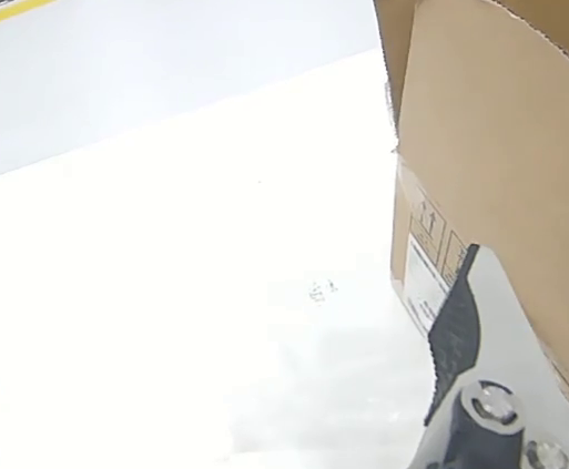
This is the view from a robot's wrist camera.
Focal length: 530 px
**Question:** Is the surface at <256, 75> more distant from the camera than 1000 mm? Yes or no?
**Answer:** Yes.

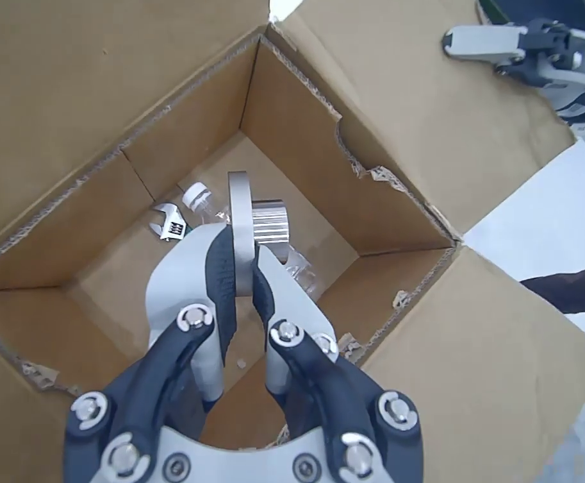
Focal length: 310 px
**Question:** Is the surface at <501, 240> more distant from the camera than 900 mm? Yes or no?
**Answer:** Yes.

